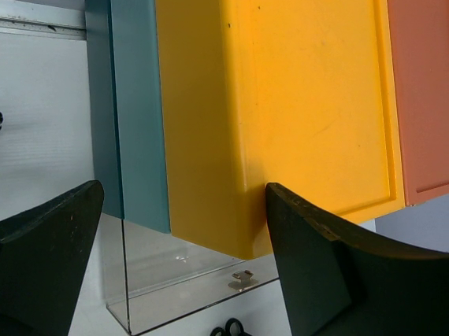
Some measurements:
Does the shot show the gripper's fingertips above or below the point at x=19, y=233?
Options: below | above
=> above
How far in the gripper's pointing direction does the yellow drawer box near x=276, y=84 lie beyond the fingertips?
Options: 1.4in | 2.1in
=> 2.1in
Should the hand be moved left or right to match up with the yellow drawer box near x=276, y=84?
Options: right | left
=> right
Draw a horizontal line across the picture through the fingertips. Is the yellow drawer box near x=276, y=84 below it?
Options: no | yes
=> no
